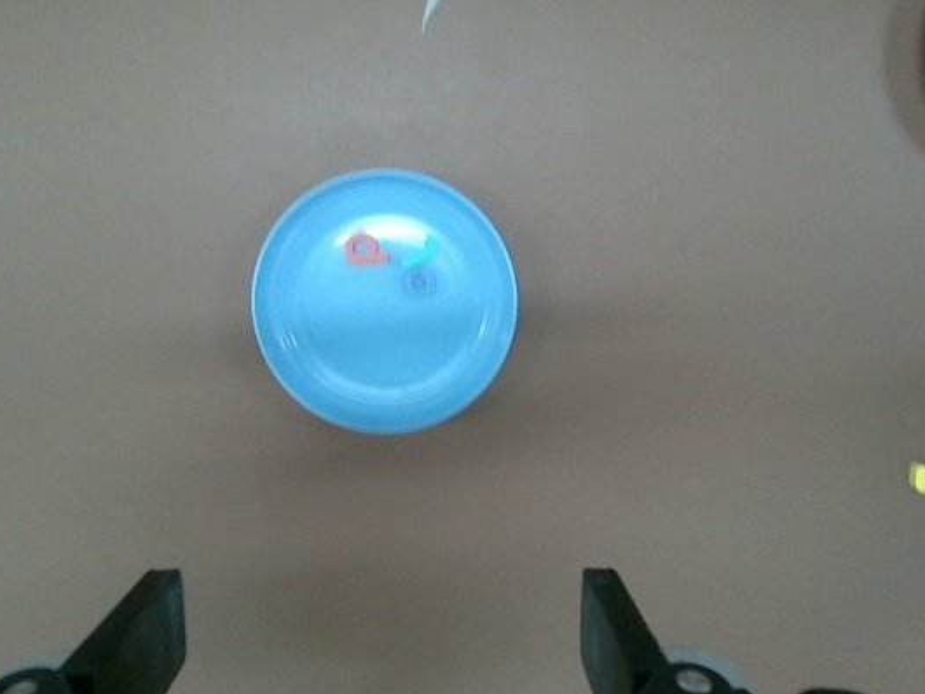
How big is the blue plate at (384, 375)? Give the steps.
Actual size ≈ 19.9 cm
Opposite edges: (252, 301), (519, 301)
Size in the image = 519 - 252 = 267 px
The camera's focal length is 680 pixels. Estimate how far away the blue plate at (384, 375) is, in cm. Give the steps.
Depth = focal length * actual size / size in the image = 680 * 19.9 / 267 = 50.7 cm
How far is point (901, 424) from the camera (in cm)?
55.9
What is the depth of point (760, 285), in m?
0.535
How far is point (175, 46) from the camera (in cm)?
48.7
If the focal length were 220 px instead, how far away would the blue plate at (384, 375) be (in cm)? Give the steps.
Depth = focal length * actual size / size in the image = 220 * 19.9 / 267 = 16.4 cm
